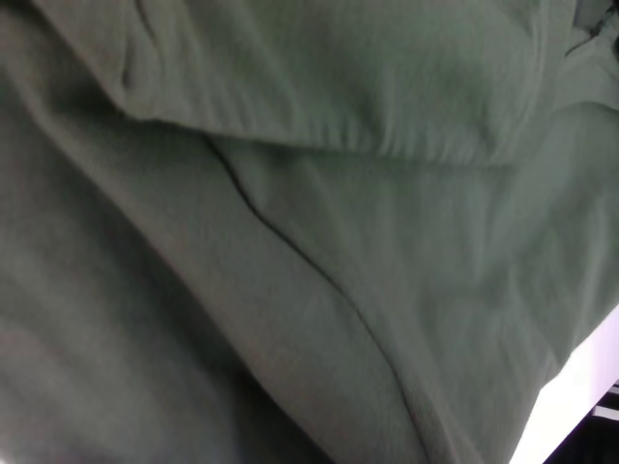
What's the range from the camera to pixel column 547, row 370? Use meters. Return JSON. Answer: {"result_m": 0.268}
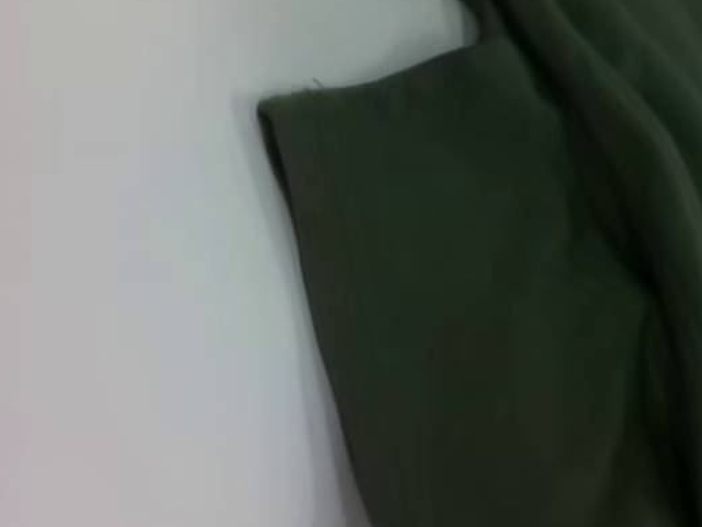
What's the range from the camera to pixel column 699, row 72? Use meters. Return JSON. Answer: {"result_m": 0.294}
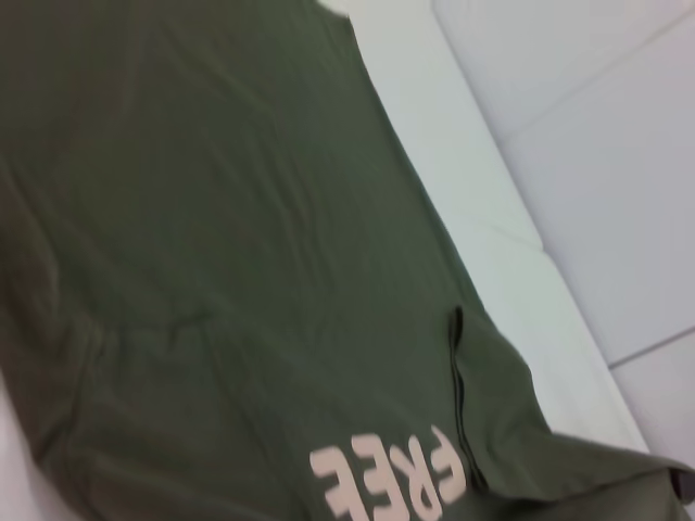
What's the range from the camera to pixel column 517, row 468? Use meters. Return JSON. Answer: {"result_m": 0.526}
